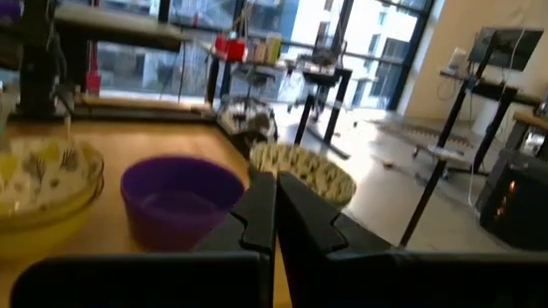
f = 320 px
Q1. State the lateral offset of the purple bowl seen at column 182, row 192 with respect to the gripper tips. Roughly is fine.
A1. 8 centimetres to the left

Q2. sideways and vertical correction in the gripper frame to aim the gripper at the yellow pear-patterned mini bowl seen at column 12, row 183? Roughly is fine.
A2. 22 centimetres to the left; 9 centimetres down

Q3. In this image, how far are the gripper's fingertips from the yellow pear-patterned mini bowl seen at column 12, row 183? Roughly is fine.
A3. 28 centimetres

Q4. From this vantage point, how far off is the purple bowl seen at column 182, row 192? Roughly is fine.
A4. 36 centimetres

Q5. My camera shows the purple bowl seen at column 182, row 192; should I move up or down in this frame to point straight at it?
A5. Down

